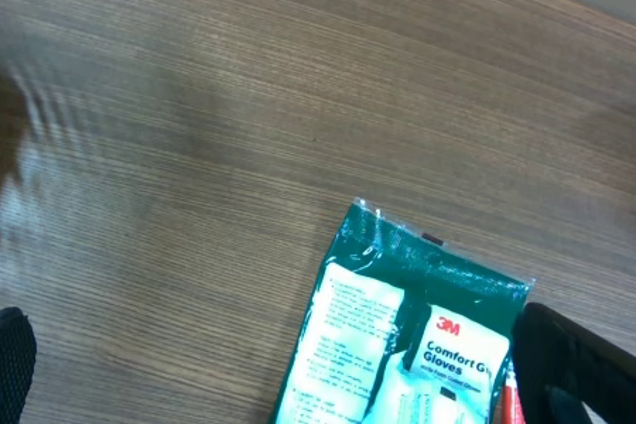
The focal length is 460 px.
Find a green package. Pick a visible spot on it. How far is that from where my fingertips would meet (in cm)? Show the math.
Where the fingertips would meet: at (269, 333), depth: about 9.5 cm
Green package: at (400, 358), depth: about 28.1 cm
Ahead = object depth - fingertip depth = 28.1 - 9.5 = 18.6 cm
Right of the fingertips: about 7.9 cm
Down from the fingertips: about 8.2 cm
Total distance = sqrt(ahead^2 + right^2 + down^2) = sqrt(18.6^2 + 7.9^2 + 8.2^2) = 21.8 cm
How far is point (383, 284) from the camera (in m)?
0.294
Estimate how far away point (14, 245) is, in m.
0.276
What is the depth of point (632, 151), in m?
0.374
